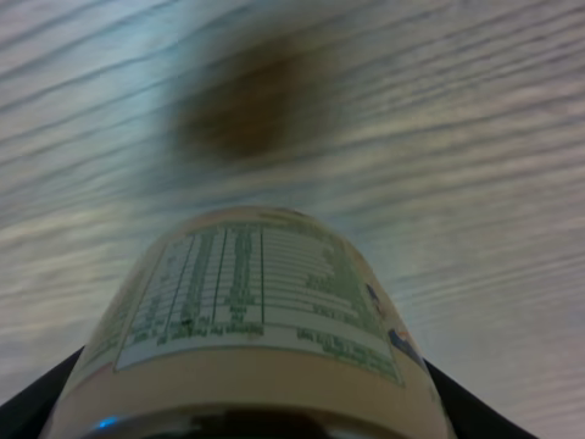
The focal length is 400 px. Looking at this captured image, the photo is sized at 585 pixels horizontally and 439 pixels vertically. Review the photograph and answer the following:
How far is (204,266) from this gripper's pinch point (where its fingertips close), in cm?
3.2

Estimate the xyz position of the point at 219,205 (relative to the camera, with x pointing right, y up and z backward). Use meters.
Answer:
(-0.029, 0.006, -0.157)

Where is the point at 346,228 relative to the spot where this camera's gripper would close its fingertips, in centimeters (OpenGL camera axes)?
(3.2, 3.1, -7.3)

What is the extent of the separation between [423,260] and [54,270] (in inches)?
6.35

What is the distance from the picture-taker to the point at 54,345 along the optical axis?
7.08 inches

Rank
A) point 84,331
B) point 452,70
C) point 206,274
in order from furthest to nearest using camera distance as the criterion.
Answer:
point 84,331 > point 452,70 > point 206,274

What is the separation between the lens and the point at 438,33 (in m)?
0.137

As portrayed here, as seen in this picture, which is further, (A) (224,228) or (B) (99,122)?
(B) (99,122)

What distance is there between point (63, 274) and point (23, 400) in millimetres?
118

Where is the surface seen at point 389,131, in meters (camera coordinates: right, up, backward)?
(0.035, 0.033, -0.151)

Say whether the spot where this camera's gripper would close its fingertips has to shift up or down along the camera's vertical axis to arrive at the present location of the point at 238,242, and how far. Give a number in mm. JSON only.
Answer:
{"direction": "up", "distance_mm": 30}

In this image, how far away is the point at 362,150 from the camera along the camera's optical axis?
6.03 inches

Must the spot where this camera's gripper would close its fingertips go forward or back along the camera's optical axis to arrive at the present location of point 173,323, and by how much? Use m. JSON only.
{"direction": "back", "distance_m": 0.030}

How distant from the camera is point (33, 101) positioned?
0.130 metres

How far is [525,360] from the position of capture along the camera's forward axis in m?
0.215

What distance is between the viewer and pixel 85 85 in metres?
0.130

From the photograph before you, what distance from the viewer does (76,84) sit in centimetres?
13.0

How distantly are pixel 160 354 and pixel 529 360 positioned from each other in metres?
0.217

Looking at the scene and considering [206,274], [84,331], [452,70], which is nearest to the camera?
[206,274]

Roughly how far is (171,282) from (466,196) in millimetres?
133

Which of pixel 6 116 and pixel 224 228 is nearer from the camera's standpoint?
pixel 224 228

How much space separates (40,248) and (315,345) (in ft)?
0.473

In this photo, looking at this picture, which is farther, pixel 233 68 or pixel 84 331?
pixel 84 331

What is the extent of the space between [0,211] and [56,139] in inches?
1.63

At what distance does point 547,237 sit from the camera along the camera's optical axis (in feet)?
0.593

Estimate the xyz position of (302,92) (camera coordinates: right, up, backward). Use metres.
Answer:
(0.003, 0.045, -0.141)

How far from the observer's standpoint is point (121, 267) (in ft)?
0.540
